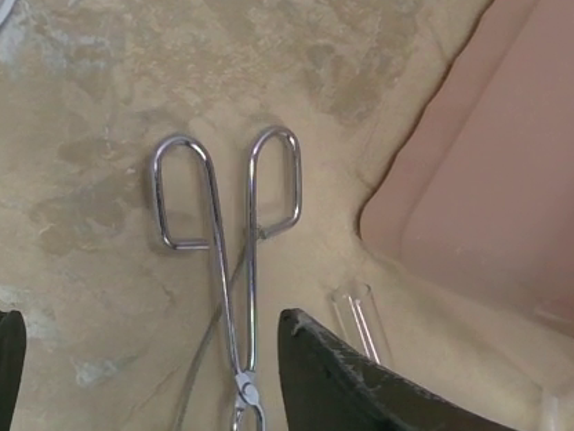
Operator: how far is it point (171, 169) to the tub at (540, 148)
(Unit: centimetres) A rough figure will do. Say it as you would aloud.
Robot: Fifteen centimetres.
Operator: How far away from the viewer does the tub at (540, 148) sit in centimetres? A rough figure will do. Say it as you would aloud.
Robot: Twenty-six centimetres.
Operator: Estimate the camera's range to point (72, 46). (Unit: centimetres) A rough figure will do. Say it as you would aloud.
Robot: Twenty-two centimetres.
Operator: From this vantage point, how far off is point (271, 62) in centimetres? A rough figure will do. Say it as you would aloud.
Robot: Twenty-seven centimetres.
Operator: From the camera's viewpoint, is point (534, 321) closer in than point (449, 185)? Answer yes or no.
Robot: Yes.
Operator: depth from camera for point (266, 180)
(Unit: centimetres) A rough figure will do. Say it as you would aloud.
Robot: Twenty-eight centimetres.
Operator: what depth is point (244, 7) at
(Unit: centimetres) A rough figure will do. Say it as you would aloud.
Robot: Twenty-six centimetres.
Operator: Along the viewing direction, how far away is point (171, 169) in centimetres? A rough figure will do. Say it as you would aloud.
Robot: Twenty-six centimetres.
